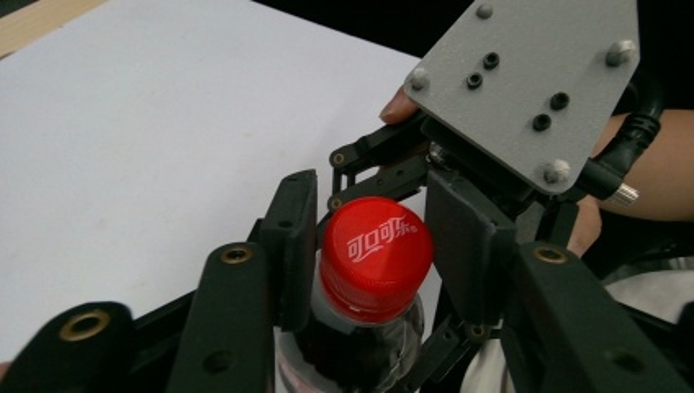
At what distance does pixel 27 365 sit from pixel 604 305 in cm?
8.9

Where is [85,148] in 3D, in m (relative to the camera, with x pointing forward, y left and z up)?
(0.320, 0.237, 0.044)

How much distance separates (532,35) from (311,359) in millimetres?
129

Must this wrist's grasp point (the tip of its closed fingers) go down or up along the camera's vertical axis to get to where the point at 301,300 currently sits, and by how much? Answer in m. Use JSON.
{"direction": "down", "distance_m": 0.022}

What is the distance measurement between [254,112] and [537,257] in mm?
354

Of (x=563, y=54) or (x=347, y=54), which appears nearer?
(x=563, y=54)

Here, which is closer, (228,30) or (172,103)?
(172,103)

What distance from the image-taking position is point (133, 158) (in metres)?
0.32

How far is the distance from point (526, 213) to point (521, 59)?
6.6cm

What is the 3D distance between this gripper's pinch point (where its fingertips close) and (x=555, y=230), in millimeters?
77

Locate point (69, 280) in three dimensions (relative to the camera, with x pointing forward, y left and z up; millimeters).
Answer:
(255, 201, -61)

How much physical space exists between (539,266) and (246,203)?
10.98 inches

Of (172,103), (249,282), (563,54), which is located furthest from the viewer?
(172,103)

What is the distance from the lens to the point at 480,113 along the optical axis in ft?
0.34

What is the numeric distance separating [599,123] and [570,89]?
0.01 metres

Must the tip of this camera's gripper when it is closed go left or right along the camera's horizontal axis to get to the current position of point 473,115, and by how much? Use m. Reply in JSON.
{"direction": "right", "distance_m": 0.027}

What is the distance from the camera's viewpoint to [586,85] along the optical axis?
95 millimetres

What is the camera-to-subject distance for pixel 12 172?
294 mm

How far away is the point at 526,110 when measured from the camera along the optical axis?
3.90 inches

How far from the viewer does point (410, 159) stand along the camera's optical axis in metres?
0.17

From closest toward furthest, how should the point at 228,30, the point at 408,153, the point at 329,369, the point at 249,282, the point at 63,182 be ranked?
the point at 249,282
the point at 329,369
the point at 408,153
the point at 63,182
the point at 228,30

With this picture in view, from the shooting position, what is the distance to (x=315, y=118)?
1.283ft

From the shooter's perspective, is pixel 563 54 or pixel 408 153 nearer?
pixel 563 54

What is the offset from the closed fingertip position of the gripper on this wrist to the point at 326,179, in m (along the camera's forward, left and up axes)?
(0.236, 0.030, 0.019)

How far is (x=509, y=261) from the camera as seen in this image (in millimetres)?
77

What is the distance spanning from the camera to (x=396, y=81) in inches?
17.85

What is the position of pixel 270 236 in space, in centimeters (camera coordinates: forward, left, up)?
(7.8, 1.7, -0.9)
